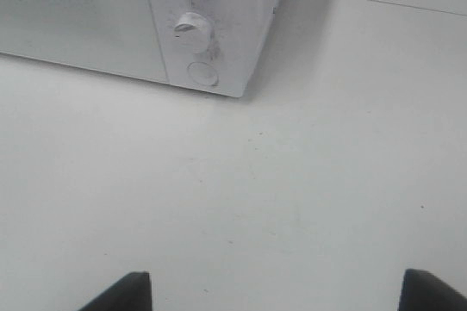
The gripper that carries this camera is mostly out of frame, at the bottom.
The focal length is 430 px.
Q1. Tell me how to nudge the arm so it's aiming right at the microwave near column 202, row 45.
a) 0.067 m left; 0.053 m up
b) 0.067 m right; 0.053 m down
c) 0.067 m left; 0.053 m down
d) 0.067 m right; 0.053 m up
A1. a)

